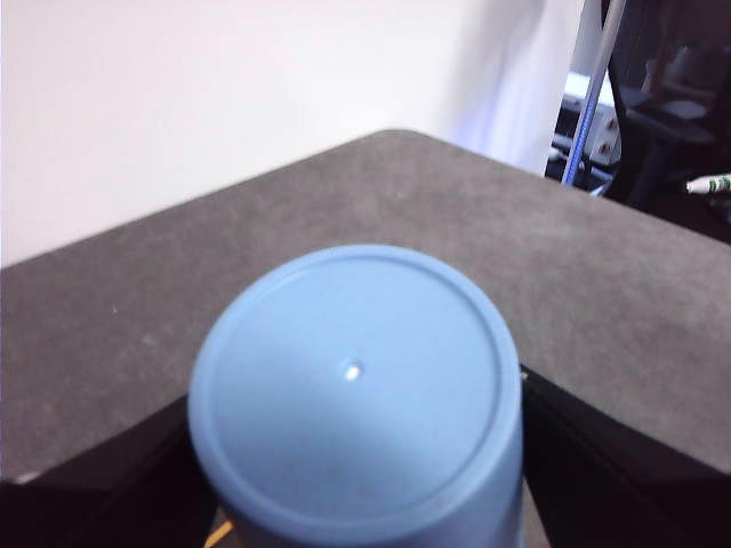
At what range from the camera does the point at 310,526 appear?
7.3 cm

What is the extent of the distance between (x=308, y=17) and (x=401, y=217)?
28.5 centimetres

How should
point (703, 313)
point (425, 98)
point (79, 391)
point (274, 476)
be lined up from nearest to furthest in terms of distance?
point (274, 476) → point (79, 391) → point (703, 313) → point (425, 98)

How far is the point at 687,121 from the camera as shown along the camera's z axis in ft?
3.675

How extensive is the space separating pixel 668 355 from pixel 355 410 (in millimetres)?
461

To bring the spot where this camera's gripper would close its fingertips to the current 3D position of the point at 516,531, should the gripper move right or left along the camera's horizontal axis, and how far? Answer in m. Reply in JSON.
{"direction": "right", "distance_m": 0.028}

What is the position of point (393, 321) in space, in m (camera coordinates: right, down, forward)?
(0.004, 0.009, 0.096)

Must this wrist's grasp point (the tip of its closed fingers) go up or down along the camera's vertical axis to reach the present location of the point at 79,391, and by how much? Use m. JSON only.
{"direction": "down", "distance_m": 0.064}

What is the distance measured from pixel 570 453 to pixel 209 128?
617 mm

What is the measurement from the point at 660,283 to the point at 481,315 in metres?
0.531

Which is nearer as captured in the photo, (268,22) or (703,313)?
(703,313)

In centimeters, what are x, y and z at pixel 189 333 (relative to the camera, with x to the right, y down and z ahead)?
(-16.4, 5.3, 46.2)

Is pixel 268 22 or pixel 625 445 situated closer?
pixel 625 445

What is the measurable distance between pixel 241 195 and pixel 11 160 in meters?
0.250

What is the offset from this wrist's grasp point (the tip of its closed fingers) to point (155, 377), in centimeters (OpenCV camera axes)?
(-17.6, 5.6, 28.8)

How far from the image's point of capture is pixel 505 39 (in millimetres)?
1048

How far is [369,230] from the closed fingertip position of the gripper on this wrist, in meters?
0.485

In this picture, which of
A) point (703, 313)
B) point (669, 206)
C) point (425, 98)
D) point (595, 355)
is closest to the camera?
point (595, 355)

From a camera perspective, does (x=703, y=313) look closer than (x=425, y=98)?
Yes

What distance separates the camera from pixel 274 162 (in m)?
0.731

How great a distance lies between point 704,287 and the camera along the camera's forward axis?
0.542 m

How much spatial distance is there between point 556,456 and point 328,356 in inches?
1.96

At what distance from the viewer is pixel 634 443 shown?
8.9 cm

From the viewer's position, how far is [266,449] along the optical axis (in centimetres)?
8.1

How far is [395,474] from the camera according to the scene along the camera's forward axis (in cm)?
7.7

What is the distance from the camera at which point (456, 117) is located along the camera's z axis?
1.036m

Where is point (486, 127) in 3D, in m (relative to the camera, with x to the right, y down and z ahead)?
(0.248, -0.326, 1.150)
